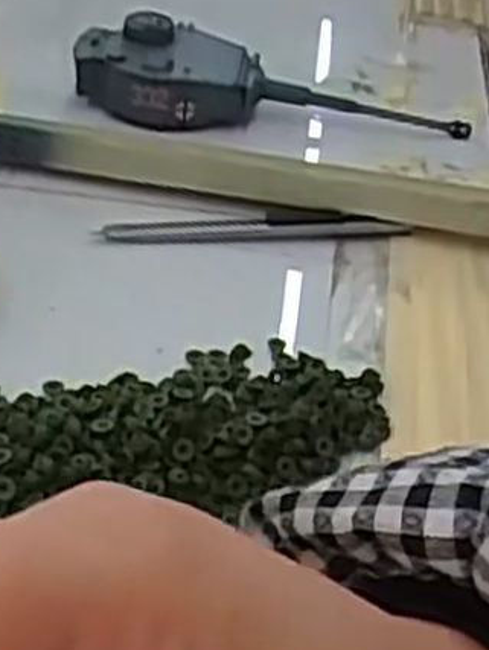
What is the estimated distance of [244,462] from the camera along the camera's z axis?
36.2 centimetres

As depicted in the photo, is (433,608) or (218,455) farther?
(218,455)

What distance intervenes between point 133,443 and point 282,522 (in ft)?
0.464

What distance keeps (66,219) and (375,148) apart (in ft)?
0.563

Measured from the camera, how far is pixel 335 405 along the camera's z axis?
0.389 m

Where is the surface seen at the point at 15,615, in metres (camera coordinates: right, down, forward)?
(-0.027, 0.034, 0.133)

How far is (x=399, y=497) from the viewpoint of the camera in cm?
20.4

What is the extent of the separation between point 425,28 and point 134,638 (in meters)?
0.588

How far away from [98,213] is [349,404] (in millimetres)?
161

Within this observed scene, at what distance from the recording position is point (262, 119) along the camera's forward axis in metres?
0.589

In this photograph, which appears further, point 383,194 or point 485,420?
point 383,194

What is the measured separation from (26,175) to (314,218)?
12.6 centimetres

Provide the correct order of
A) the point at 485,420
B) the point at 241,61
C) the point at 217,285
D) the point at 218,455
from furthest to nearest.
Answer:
the point at 241,61, the point at 217,285, the point at 485,420, the point at 218,455

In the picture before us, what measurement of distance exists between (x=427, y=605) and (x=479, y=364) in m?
0.242

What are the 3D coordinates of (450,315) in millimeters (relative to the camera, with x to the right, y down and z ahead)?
(79, -3, 450)

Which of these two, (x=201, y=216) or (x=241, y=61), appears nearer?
(x=201, y=216)

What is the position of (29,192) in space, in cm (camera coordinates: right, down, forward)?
(-9.1, -5.5, 50.9)

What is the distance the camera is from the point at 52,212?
1.642ft

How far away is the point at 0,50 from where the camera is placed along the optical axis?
652mm

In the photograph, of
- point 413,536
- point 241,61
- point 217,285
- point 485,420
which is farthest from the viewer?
point 241,61

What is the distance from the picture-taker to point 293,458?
1.203 feet

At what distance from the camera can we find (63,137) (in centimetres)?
51.1

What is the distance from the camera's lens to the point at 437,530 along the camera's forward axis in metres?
0.195
